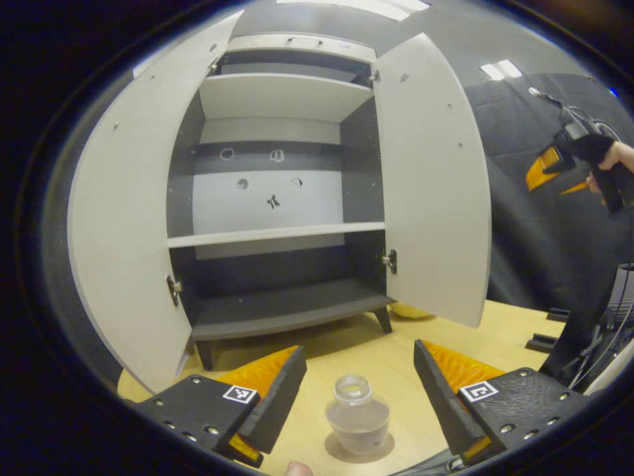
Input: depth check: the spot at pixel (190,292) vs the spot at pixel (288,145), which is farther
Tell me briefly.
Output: The spot at pixel (288,145), it's more distant.
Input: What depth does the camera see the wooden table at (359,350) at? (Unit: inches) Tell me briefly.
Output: 18.0 inches.
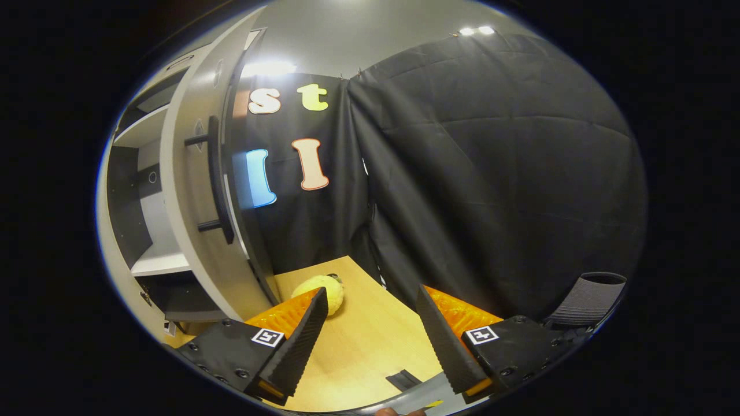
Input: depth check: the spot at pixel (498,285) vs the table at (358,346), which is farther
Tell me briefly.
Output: The spot at pixel (498,285), it's more distant.
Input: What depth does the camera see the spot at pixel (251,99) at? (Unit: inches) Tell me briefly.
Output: 24.3 inches.
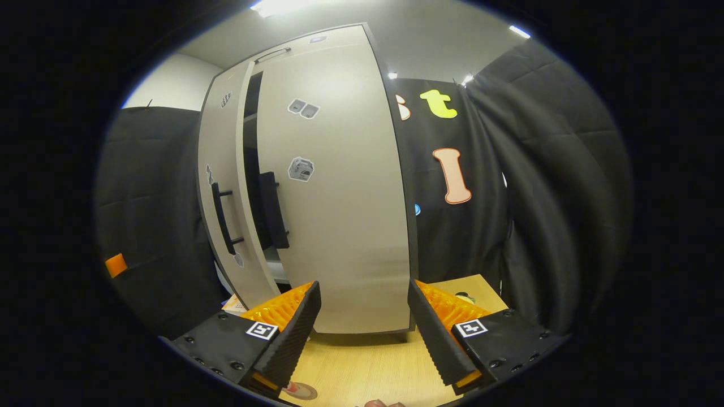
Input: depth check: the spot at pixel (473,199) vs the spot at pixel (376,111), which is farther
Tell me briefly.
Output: The spot at pixel (473,199), it's more distant.
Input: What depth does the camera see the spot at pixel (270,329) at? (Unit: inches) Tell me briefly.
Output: 2.4 inches.
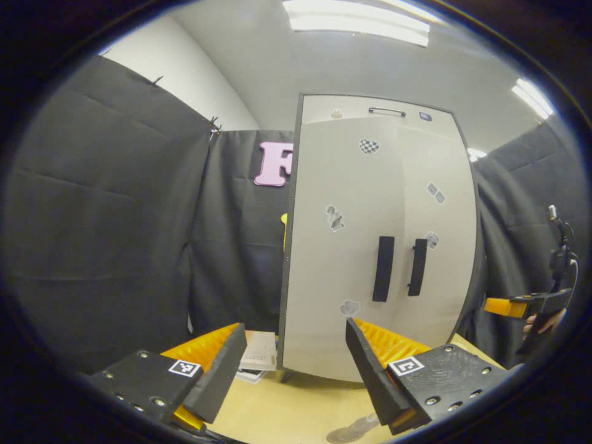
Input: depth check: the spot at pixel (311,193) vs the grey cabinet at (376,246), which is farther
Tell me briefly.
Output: The spot at pixel (311,193), it's more distant.
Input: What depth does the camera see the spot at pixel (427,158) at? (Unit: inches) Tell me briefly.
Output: 16.8 inches.
